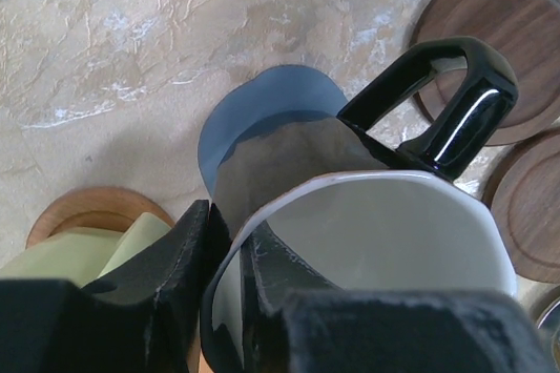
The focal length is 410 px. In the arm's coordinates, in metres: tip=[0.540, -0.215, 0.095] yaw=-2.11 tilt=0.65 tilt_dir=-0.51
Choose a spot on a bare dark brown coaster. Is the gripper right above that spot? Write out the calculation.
Bare dark brown coaster: at (531, 195)
Where the gripper would land: (233, 162)
Gap right in the image ~ 0.160 m
Gap up in the image ~ -0.018 m
Image right, in the arm's axes = (cos(yaw), sin(yaw)) = (cos(-2.11), sin(-2.11)) = (-0.513, -0.858)
Image up, in the arm's axes = (-sin(yaw), cos(yaw)) = (0.858, -0.513)
Move = gap right * image right + gap up * image up = 0.160 * (-0.513, -0.858) + (-0.018) * (0.858, -0.513) = (-0.098, -0.128) m
New position = tip + move = (0.540, -0.215) + (-0.098, -0.128) = (0.442, -0.343) m
Distance to move = sqrt((-0.098)**2 + (-0.128)**2) = 0.161 m
Lined up (within 0.02 m)? 0.161 >= 0.02, so no
